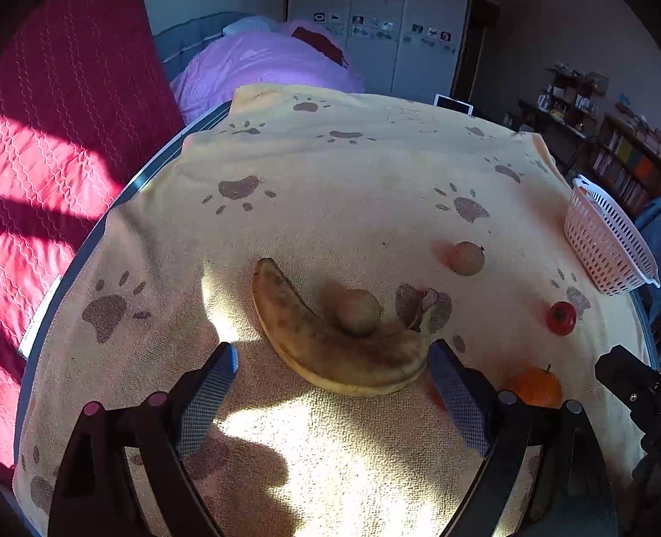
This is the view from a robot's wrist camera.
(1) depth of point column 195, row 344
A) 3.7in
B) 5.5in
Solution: B
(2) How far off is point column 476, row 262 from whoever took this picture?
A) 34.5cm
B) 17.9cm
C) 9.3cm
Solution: B
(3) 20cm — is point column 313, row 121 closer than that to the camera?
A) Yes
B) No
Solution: B
